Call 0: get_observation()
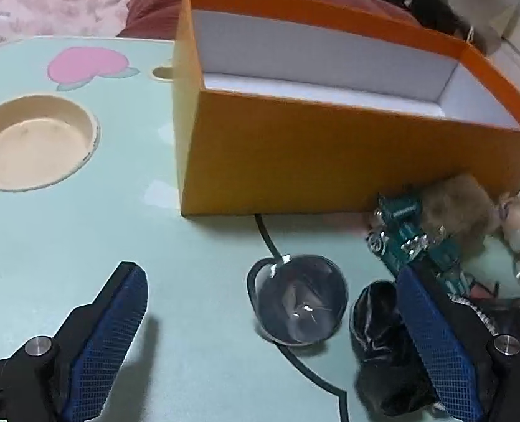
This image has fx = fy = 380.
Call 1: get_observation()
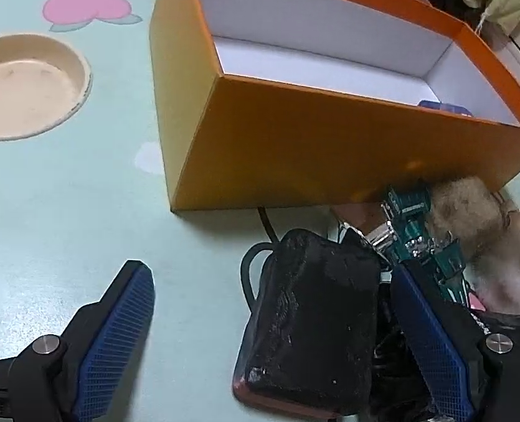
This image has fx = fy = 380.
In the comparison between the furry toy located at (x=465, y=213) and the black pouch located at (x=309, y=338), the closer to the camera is the black pouch.
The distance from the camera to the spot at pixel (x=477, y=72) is 245 millimeters.
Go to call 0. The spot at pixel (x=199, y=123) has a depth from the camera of 134 millimeters.
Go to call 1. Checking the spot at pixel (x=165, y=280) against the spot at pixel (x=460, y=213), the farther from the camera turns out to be the spot at pixel (x=460, y=213).
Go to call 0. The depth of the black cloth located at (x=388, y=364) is 131 millimeters.
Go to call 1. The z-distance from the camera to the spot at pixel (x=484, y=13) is 927 millimeters.
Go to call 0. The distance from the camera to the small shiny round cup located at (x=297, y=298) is 145 millimeters.
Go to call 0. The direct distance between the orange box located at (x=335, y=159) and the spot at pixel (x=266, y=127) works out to 38 millimeters.
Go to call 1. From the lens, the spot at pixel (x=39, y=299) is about 111 millimeters away.
